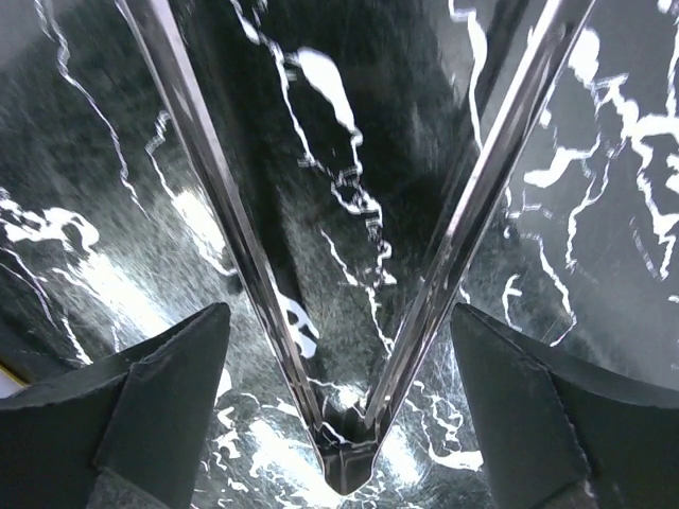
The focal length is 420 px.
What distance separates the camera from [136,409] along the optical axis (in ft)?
0.275

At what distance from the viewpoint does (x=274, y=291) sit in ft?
0.520

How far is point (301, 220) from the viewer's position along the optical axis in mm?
145

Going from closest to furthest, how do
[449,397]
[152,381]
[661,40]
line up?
[152,381] < [661,40] < [449,397]

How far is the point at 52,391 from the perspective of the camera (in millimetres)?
74

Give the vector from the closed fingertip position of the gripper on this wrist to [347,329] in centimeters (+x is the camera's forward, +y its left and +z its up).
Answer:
(1.9, -0.3, -0.9)

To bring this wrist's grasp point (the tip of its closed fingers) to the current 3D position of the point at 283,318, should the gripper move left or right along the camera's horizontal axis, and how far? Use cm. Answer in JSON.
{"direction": "left", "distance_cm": 2.2}

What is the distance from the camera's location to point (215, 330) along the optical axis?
13.5cm

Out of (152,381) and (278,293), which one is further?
(278,293)

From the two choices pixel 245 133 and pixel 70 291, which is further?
pixel 70 291

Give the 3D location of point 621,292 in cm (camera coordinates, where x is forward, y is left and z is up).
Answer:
(16.2, -11.0, -1.3)

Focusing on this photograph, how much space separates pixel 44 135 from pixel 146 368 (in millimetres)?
90

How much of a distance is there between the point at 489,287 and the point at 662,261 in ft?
0.216

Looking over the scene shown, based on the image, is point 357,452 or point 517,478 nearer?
point 517,478

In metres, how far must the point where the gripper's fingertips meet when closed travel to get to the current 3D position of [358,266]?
0.019

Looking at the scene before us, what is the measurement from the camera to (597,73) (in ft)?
0.406

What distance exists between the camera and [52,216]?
14.2cm

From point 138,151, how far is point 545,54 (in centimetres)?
12.8

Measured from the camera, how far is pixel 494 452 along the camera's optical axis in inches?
4.28

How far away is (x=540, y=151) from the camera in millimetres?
135

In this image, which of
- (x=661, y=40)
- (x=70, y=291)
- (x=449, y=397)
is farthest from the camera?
(x=449, y=397)

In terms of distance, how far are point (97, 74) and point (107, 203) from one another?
1.61 inches

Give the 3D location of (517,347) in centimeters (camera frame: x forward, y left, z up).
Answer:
(10.0, -4.2, -2.1)

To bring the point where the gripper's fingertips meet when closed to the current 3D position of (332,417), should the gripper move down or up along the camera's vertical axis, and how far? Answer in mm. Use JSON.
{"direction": "down", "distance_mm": 54}

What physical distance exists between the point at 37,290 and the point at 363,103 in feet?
0.456

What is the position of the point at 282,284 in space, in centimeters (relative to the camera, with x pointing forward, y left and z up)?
(15.7, 2.3, -1.0)

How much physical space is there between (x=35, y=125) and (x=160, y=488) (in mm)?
113
